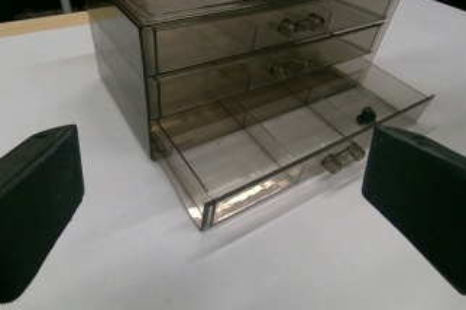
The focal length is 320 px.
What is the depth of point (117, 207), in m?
0.20
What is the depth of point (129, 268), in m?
0.18
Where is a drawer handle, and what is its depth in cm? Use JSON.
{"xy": [352, 154], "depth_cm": 22.8}
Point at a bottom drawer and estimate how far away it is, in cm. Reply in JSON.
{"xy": [255, 142], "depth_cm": 25.4}
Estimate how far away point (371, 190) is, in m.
0.09
